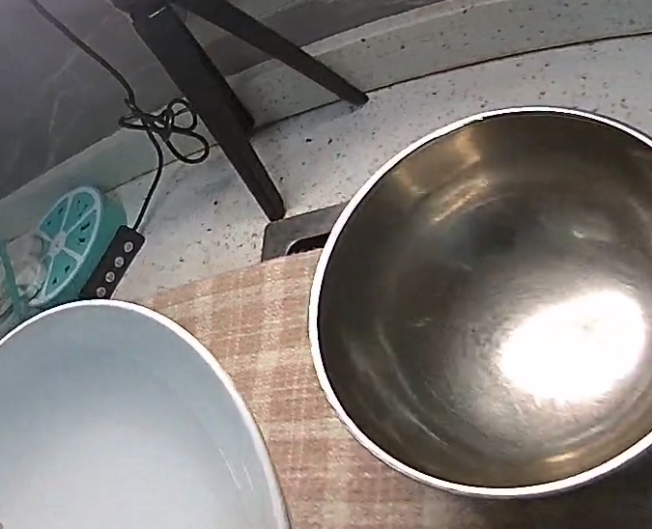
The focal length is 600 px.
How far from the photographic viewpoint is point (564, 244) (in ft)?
0.711

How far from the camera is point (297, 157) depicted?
1.371 ft

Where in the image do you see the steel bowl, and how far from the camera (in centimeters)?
(519,306), 22.4 centimeters

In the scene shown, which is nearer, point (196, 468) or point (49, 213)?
point (196, 468)

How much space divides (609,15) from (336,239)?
249 mm

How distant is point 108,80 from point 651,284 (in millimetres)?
394

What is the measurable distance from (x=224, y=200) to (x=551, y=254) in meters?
0.271

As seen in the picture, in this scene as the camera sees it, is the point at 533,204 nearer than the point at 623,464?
No

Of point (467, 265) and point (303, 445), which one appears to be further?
point (303, 445)

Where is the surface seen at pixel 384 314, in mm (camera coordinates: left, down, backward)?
(-22, 19, -225)

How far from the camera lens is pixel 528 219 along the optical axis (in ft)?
0.733

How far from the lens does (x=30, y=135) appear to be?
478 mm

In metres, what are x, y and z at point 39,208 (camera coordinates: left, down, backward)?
(0.281, -0.069, -0.546)

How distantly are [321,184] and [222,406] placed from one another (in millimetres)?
270

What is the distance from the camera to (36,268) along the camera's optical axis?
46.4 cm

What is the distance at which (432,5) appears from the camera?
0.354 m

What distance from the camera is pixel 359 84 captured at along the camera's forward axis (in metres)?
0.407

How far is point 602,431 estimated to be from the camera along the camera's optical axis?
18.3 cm
